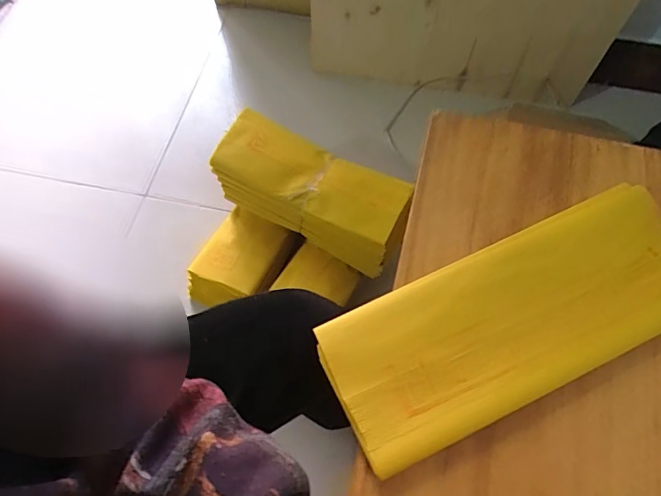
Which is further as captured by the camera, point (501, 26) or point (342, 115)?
point (342, 115)

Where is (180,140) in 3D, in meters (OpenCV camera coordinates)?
(-0.367, -0.263, 1.124)

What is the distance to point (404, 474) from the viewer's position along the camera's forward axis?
341 mm

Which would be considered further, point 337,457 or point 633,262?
point 337,457

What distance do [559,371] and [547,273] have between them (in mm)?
78

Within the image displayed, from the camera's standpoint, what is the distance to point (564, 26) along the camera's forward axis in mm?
952

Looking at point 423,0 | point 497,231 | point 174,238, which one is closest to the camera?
point 497,231

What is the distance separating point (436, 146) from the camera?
461mm

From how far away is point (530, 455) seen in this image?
1.134ft

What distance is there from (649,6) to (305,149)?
758 millimetres

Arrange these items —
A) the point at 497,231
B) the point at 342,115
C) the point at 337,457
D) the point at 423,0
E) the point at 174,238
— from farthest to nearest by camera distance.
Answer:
the point at 342,115, the point at 174,238, the point at 423,0, the point at 337,457, the point at 497,231

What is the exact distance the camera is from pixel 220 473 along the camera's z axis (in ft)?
0.837

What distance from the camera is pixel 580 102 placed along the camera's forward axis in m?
1.051

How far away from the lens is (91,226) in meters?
1.035

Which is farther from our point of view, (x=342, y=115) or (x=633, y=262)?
(x=342, y=115)

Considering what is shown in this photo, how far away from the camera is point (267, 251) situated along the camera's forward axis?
2.417 feet

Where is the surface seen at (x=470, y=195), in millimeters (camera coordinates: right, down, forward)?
(131, -49, 434)

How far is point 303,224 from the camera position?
748 mm

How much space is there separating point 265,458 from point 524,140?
382 mm

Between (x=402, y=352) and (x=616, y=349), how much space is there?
0.172 m

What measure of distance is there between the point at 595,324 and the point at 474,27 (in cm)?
83.6

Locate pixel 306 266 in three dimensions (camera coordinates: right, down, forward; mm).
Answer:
(-41, 31, 783)

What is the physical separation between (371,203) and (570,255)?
35.6cm
